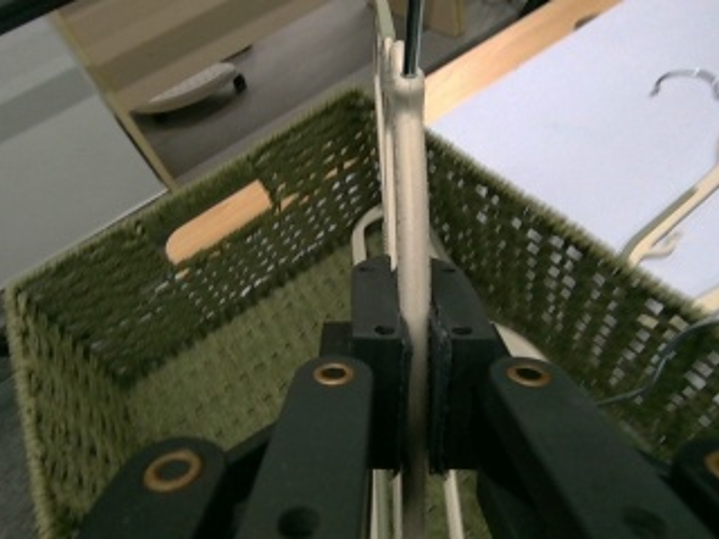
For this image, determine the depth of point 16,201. Maybe 123.5 centimeters.
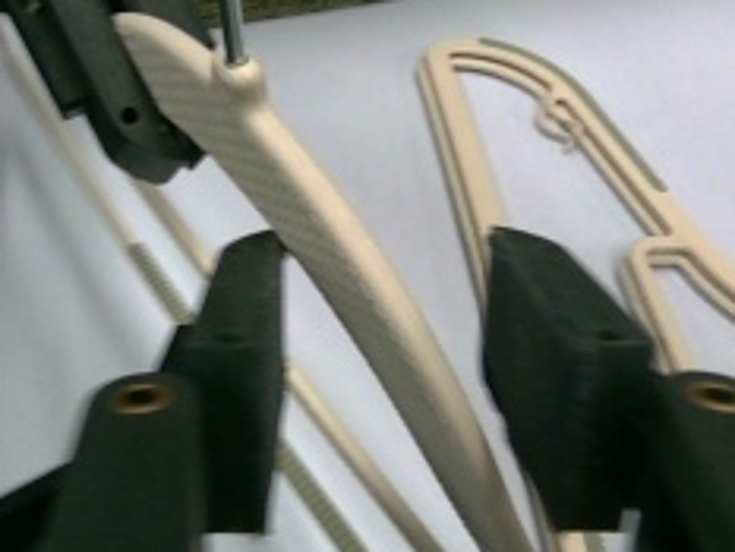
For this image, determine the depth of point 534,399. Maybe 8.9 centimeters.
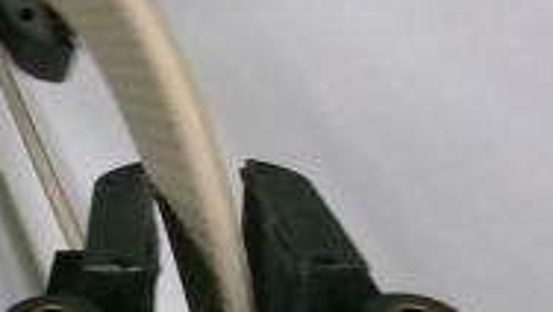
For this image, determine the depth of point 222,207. Maybe 9.1 centimeters.
